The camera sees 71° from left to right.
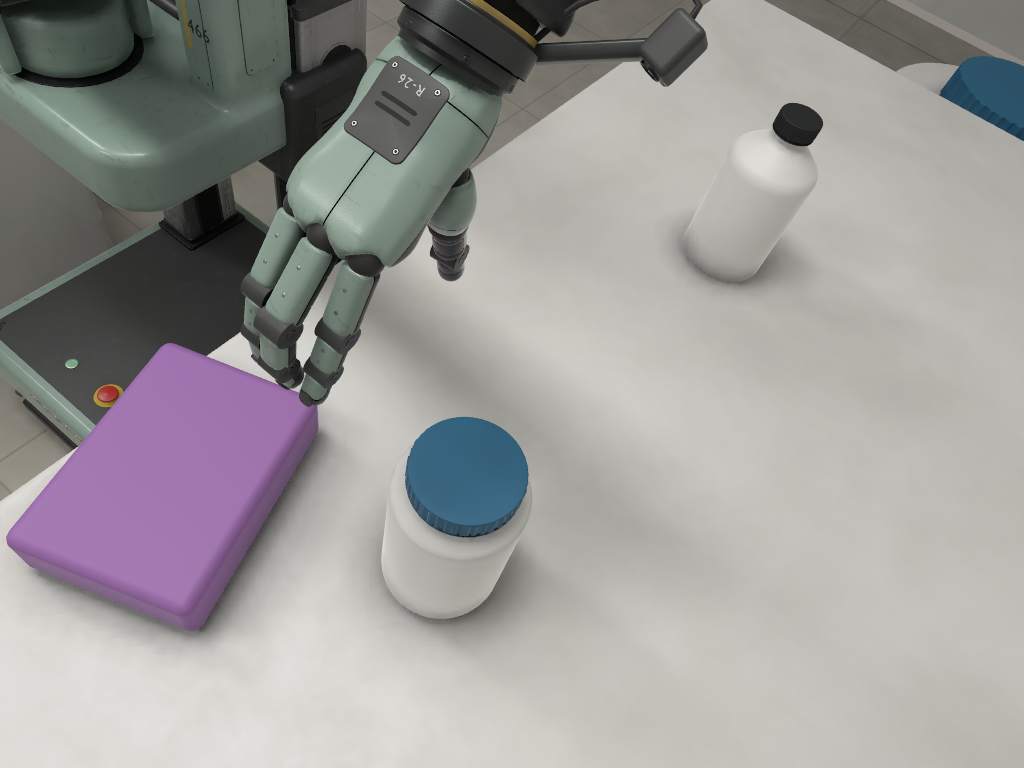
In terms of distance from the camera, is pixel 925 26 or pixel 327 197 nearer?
pixel 327 197

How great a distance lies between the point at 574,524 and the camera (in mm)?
721

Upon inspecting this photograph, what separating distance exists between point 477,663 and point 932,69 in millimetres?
1801

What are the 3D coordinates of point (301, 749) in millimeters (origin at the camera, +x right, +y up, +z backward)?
(-166, -288, -568)

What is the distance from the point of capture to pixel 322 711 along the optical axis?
585mm

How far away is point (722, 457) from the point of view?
80.0 cm

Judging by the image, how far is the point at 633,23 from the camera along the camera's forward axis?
2.833 metres

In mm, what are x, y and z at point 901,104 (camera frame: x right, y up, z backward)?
(707, 507, -1309)

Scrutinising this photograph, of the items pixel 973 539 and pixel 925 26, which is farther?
pixel 925 26

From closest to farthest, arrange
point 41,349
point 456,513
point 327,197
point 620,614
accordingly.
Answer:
point 327,197 < point 456,513 < point 620,614 < point 41,349

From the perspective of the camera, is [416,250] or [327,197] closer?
[327,197]

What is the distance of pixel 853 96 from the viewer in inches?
50.89

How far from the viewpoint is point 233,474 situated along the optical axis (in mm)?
620

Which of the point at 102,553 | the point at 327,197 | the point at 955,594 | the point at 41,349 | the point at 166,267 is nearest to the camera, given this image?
the point at 327,197

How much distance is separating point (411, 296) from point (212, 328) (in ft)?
2.311

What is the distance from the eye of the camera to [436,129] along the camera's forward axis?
12.28 inches

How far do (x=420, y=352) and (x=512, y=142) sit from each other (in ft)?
1.332

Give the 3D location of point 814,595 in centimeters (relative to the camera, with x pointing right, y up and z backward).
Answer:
(30.5, -21.3, -72.7)

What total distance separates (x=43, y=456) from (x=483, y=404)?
113.3 centimetres

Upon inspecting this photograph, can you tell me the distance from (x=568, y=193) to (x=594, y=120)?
7.16 inches

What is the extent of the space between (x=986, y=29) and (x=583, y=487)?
3752mm

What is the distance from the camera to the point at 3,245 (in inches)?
56.96

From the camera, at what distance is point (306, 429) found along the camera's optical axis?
672 mm
